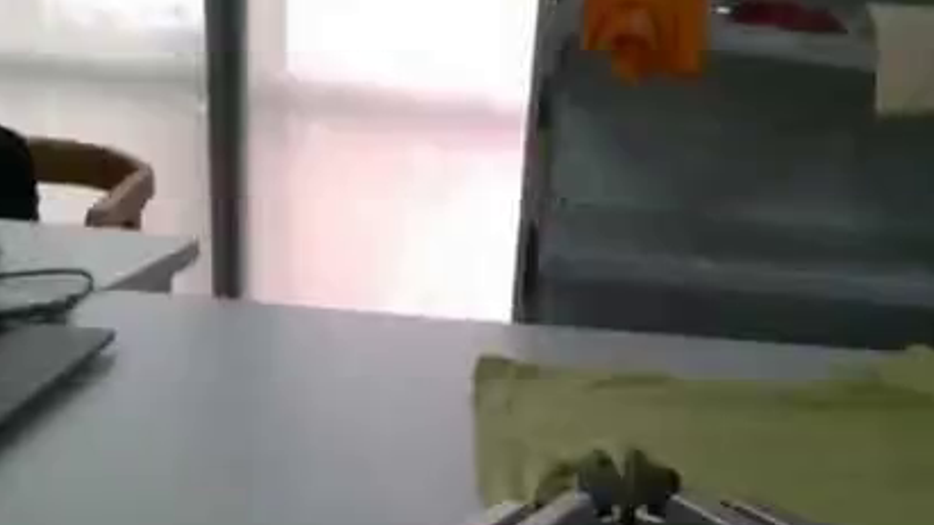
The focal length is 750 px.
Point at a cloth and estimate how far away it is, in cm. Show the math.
Location: (648, 3)
Edges: (582, 25), (705, 25)
Apparent size = 705 - 582 = 123 px
Physical size: about 17.8 cm
Depth = focal length * physical size / apparent size = 750 * 17.8 / 123 = 108.5 cm
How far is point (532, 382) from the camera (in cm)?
51.1
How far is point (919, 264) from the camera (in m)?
1.342
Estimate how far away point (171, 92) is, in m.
1.670
